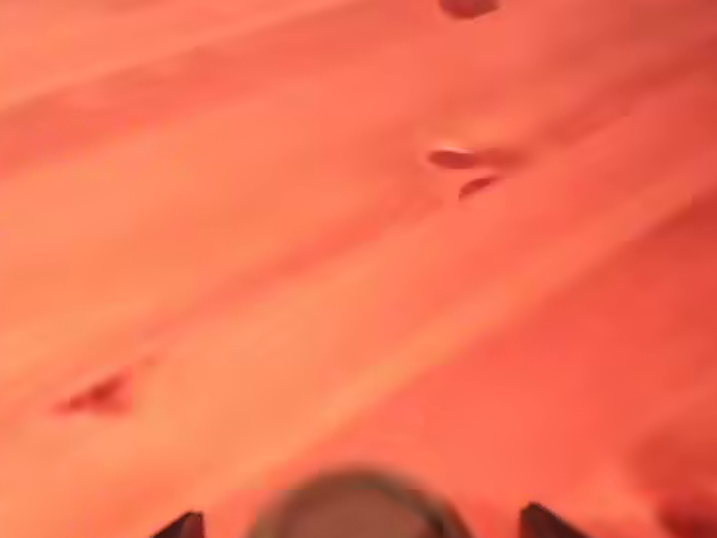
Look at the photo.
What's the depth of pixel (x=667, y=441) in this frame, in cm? It's 20.0 centimeters away.
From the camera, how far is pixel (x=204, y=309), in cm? Looks like 22.7 centimeters.
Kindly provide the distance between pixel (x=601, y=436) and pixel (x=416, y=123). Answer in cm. Best guess: 14.9 centimeters.
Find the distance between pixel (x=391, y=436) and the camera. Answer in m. The depth is 0.196 meters.
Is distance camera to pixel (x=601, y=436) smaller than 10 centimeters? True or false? False
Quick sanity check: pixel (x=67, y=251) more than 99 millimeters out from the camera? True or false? True
